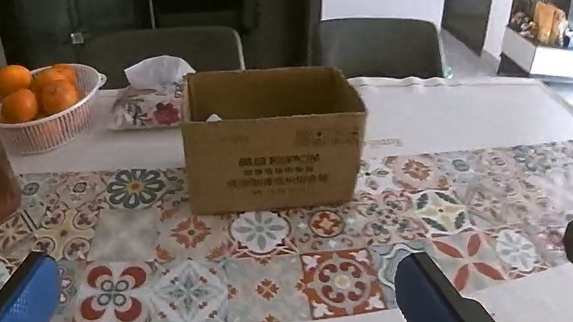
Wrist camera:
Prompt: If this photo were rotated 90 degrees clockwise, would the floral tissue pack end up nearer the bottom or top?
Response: Top.

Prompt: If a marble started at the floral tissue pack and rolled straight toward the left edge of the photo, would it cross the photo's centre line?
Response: No.

